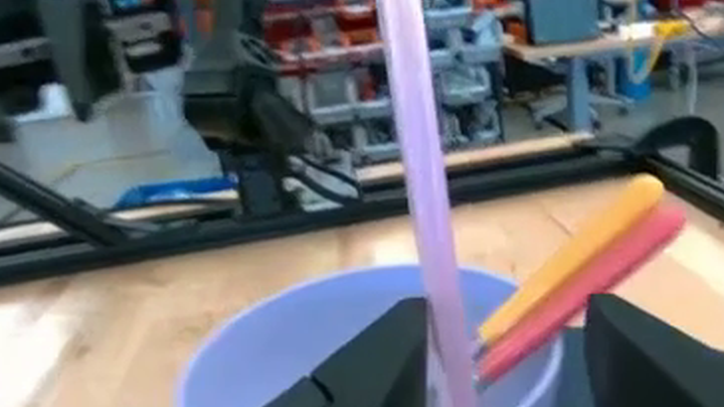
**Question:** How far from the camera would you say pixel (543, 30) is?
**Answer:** 216.3cm

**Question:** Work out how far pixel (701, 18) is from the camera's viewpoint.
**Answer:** 218.8cm

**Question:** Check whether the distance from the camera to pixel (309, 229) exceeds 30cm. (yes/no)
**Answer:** Yes

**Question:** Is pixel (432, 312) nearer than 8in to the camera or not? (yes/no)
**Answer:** Yes

